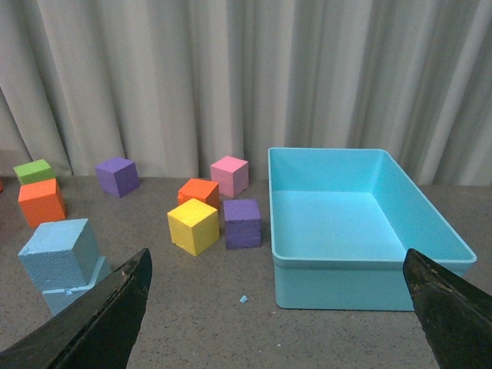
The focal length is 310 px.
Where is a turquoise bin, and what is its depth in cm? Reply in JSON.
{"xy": [349, 213], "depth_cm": 60.5}
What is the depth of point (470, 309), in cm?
7.3
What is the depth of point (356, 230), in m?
0.56
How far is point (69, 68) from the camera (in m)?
0.60
